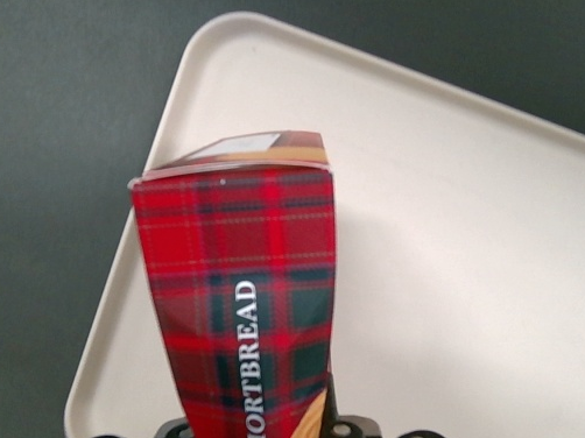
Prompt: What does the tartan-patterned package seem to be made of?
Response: It seems to be made of thin printed cardboard.

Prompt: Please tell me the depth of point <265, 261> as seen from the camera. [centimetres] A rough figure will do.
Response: 9 cm.

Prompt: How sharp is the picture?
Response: It's a little soft and grainy, but the large white lettering is still readable.

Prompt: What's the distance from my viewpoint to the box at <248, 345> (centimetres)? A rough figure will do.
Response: 9 cm.

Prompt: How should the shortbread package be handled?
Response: Grip it gently by its sides so that the packaging isn't crushed and anything inside isn't broken.

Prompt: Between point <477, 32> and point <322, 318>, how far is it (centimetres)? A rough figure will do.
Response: 24 cm.

